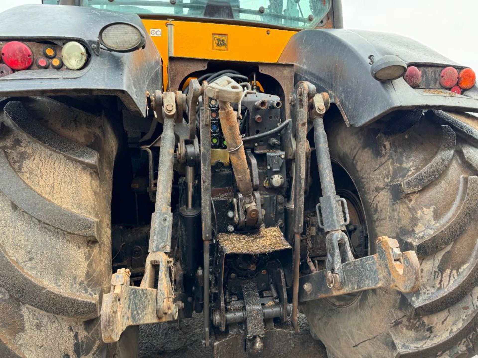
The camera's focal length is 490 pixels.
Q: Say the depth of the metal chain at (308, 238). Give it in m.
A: 2.24 m
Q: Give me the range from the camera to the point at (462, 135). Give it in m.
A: 1.83 m
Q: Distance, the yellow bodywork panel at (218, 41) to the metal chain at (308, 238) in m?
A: 1.10 m
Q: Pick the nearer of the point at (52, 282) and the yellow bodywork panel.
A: the point at (52, 282)
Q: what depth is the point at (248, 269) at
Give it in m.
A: 1.98 m
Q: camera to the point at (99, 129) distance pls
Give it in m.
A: 1.78 m
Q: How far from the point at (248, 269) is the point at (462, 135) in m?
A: 0.97 m
